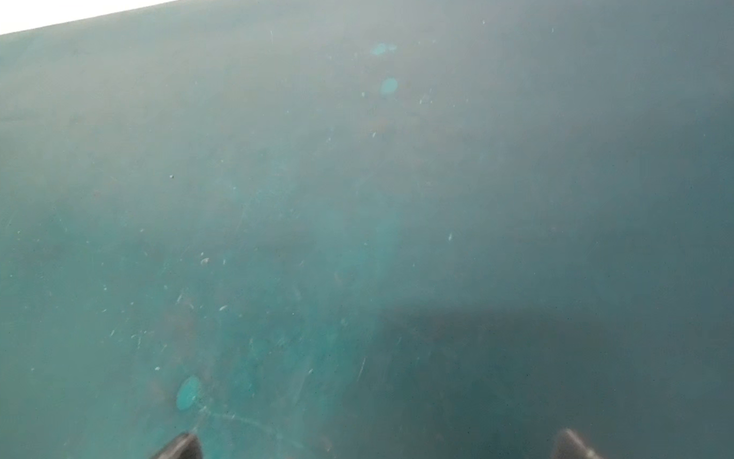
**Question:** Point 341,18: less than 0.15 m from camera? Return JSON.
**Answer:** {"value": false}

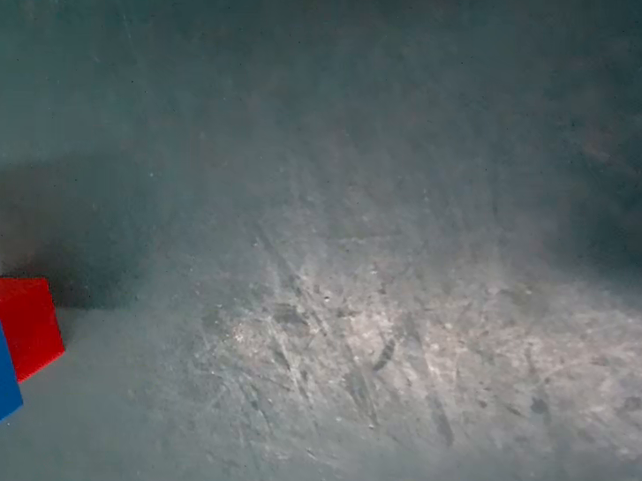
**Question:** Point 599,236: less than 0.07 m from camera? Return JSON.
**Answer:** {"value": false}

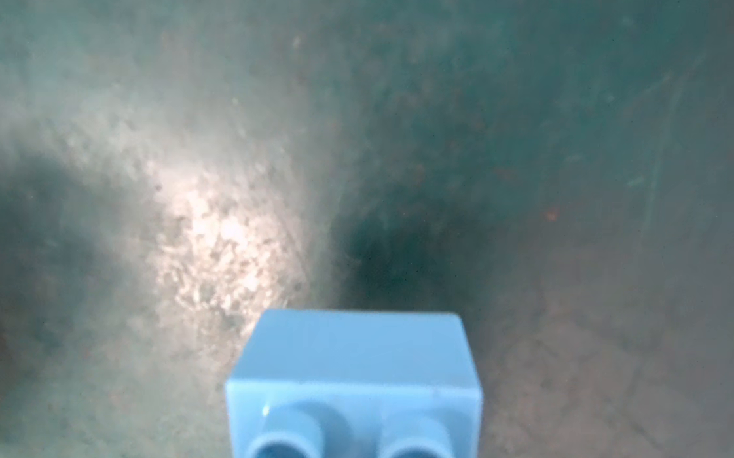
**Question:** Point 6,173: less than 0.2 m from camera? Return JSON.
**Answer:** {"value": true}

